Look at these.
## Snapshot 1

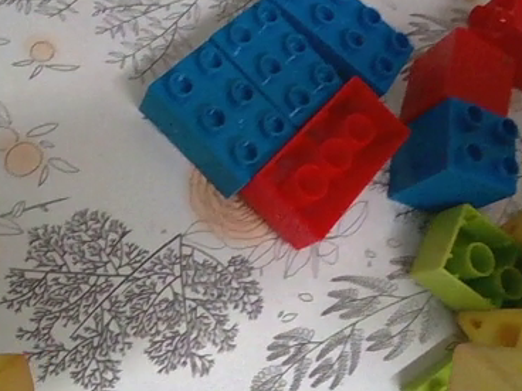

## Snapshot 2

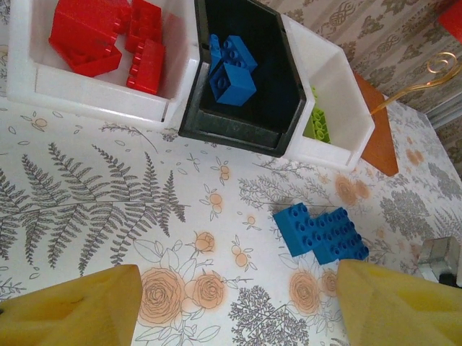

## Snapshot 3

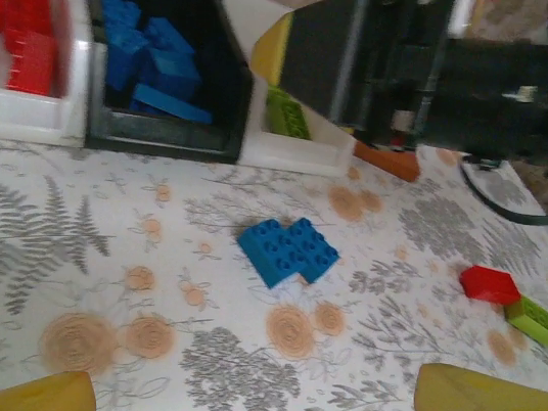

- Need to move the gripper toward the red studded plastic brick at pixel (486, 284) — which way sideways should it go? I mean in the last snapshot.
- Right.
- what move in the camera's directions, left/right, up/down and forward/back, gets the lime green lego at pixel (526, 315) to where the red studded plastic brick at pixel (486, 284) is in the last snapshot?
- Left: 4.4 cm / up: 3.3 cm / back: 0.4 cm.
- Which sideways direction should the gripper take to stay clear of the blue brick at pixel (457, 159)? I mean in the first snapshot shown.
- Left.
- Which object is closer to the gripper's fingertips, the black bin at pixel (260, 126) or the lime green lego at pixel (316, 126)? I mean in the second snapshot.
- The black bin.
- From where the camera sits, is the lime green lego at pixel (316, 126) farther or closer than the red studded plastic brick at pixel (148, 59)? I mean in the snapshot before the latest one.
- Farther.
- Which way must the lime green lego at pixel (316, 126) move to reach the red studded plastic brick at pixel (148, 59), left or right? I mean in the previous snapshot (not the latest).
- Left.
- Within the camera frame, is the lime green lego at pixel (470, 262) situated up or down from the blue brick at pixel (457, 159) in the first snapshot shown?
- Down.
